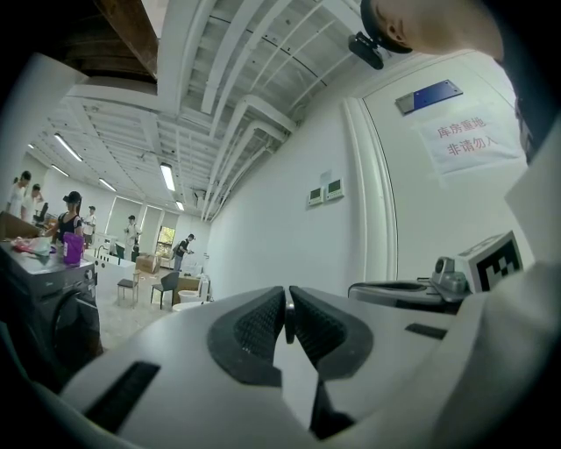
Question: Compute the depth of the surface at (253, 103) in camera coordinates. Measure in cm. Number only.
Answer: 77.8

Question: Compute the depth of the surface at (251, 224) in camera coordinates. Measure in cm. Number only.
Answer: 130.4

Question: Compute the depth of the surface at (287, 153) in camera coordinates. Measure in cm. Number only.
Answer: 105.1

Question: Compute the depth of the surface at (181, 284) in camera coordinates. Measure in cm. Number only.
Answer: 219.0

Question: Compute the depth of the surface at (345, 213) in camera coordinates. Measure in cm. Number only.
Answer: 48.1

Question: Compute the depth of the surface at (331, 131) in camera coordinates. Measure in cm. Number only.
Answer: 64.6

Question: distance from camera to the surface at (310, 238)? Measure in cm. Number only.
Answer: 60.4

